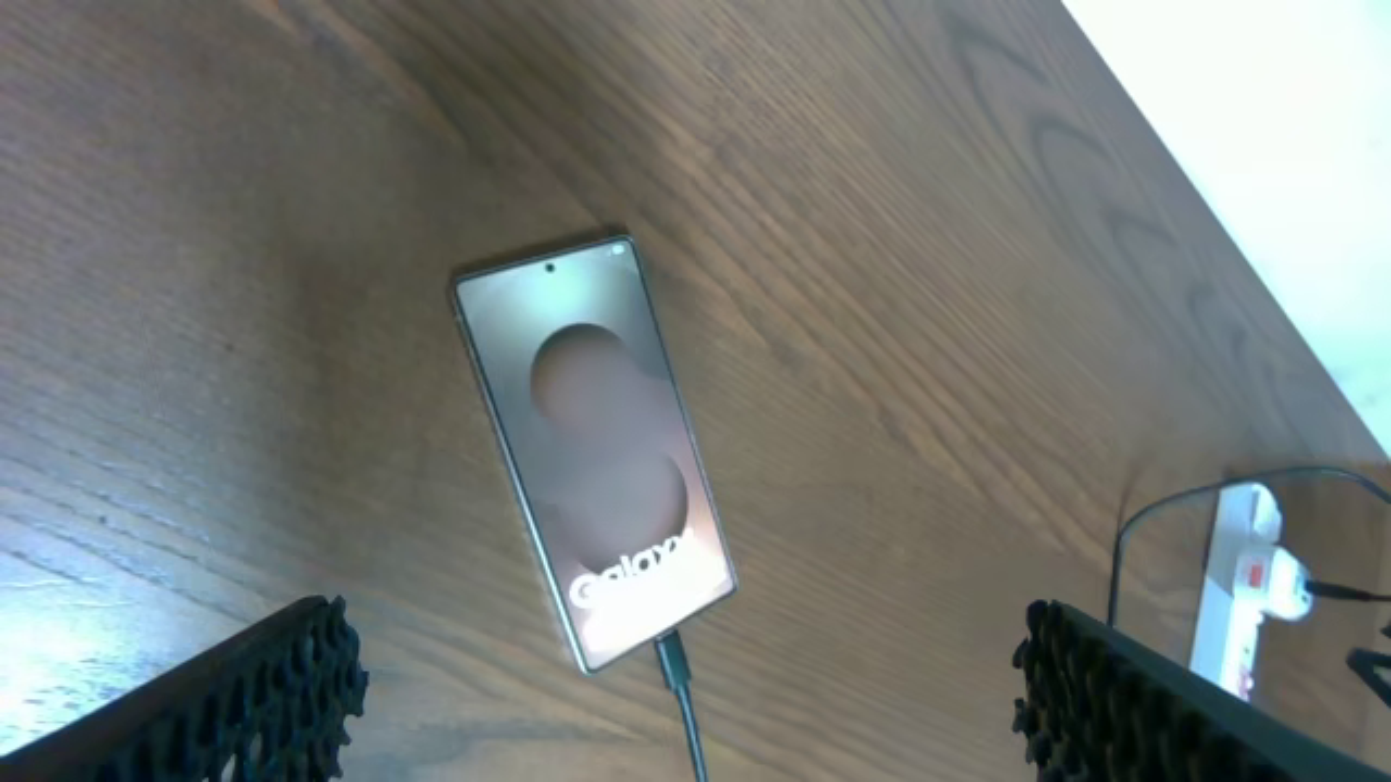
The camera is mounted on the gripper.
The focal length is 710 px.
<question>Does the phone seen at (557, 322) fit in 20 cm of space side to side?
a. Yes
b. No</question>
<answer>a. Yes</answer>
